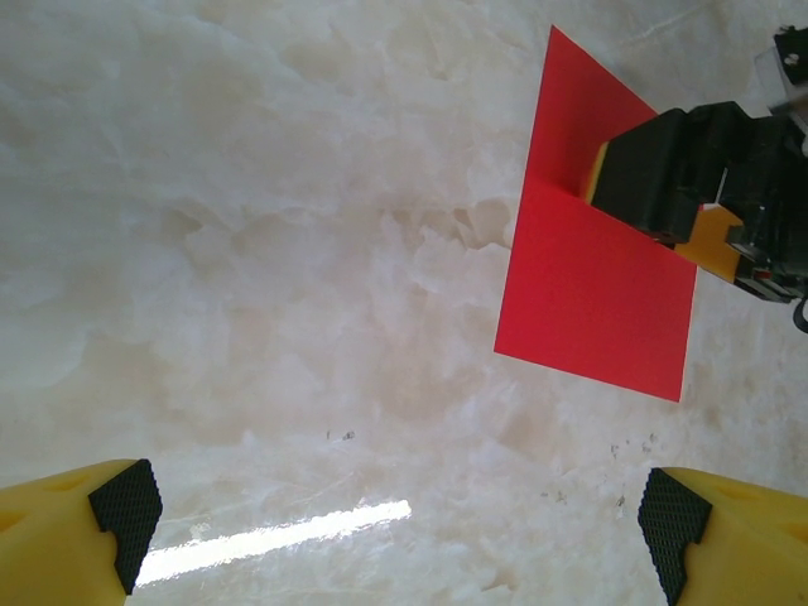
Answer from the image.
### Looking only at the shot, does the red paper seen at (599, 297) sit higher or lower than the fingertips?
higher

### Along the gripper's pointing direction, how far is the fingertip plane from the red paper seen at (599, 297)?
0.218 m

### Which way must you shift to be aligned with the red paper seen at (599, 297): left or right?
right

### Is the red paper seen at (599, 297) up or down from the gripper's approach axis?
down

